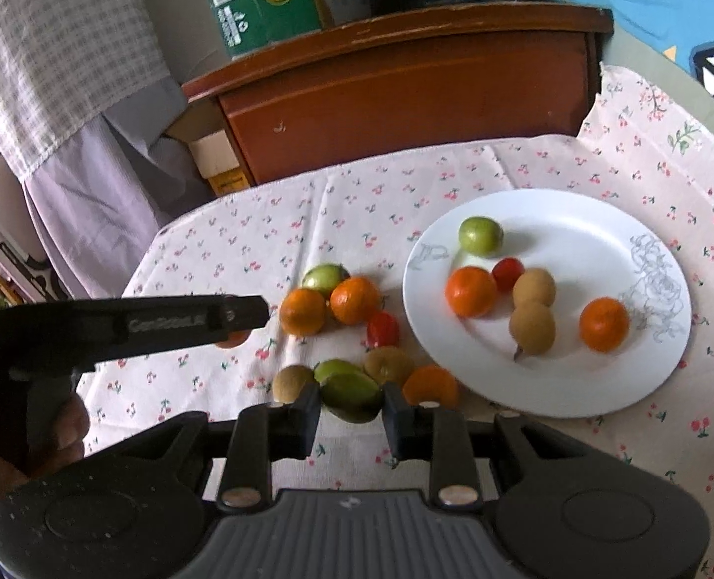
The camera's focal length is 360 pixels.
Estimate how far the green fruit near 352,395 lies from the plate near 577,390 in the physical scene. 12.2 cm
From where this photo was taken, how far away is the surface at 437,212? 31.8 cm
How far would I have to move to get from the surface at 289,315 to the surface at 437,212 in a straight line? 16.3 cm
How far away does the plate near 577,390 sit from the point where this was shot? 16.2 cm
